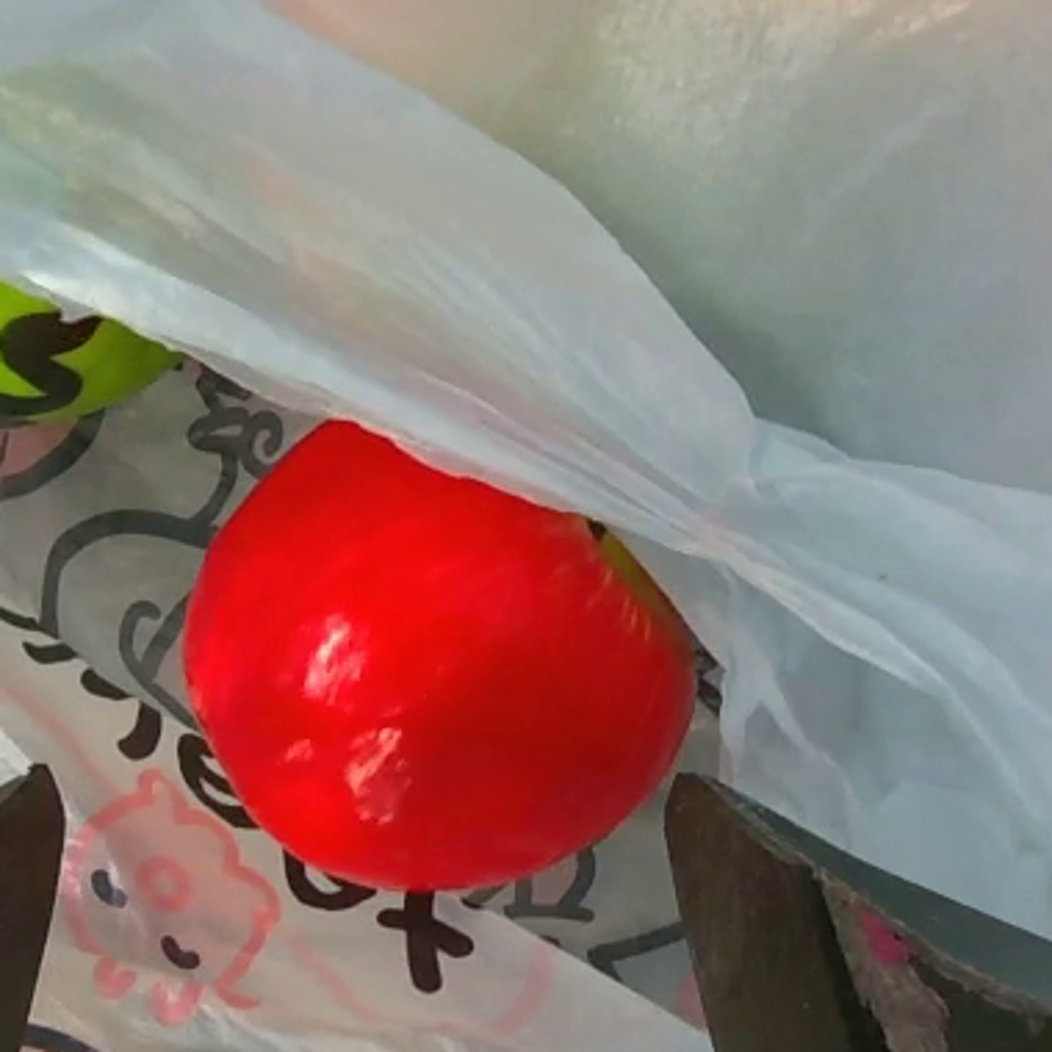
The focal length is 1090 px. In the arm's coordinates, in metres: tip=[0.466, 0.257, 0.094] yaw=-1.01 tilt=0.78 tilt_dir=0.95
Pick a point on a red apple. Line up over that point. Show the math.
Red apple: at (438, 665)
Spot straight below the gripper: (372, 796)
Gap right in the picture ≈ 0.009 m
Gap up in the picture ≈ 0.019 m
Picture right, in the arm's axes = (cos(yaw), sin(yaw)) = (cos(-1.01), sin(-1.01)) = (0.532, -0.847)
Picture up, in the arm's axes = (-sin(yaw), cos(yaw)) = (0.847, 0.532)
Move = gap right · picture right + gap up · picture up = 0.009 · (0.532, -0.847) + 0.019 · (0.847, 0.532) = (0.021, 0.002) m
New position = tip + move = (0.466, 0.257) + (0.021, 0.002) = (0.487, 0.259) m
Distance to move = √(0.021² + 0.002²) = 0.021 m
Lined up before moving (within 0.02 m)? 0.021 ≥ 0.02, so no
